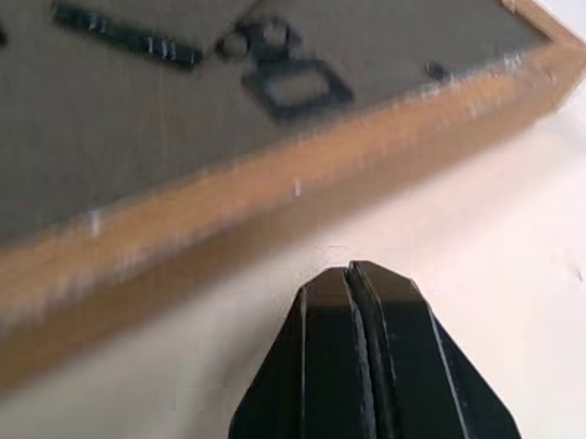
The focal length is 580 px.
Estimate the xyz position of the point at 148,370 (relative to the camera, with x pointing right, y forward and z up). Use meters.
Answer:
(-0.024, 0.097, -0.025)

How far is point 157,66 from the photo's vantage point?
0.114m

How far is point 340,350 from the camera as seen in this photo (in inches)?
2.71

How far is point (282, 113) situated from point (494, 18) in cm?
8.1

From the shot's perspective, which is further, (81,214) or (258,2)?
(258,2)

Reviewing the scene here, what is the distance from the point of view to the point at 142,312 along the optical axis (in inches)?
3.82

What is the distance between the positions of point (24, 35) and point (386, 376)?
0.094 m

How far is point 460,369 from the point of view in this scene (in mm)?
68

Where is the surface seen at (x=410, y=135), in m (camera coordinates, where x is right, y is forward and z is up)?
(0.024, 0.116, 0.017)

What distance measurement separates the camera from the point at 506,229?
135 millimetres

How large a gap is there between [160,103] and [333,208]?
3.8cm

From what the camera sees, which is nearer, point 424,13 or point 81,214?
point 81,214

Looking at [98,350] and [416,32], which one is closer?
[98,350]

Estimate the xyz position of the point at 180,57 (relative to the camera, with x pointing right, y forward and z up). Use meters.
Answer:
(-0.022, 0.116, 0.032)

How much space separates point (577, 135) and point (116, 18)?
0.128 metres

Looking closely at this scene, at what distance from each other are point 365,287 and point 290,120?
1.69 inches

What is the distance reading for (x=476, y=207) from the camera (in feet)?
0.454

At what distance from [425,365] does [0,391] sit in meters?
0.062

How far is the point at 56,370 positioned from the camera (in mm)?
92

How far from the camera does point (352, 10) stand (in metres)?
0.142

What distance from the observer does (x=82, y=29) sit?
116mm
